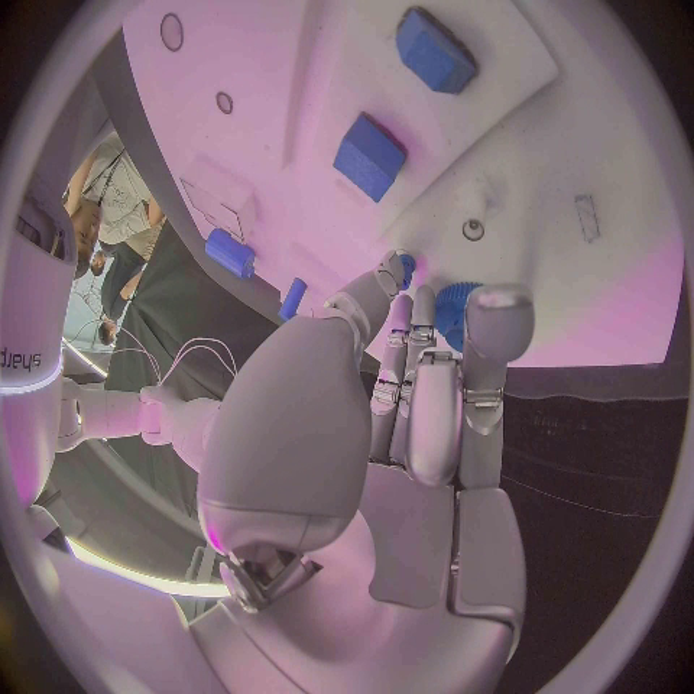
Operator: Tell me how far into the scene point (357,269) sits, measured from the camera.
a) 27.0cm
b) 47.3cm
c) 15.4cm
Robot: c
Operator: Point (226,240) and point (424,187): which is further from the camera?
a) point (226,240)
b) point (424,187)
Robot: a
Operator: In this image, which is closer: point (356,208) or point (197,198)?
a) point (356,208)
b) point (197,198)
Robot: a
Operator: More than 6cm between the camera and point (444,305)?
a) No
b) Yes
Robot: b
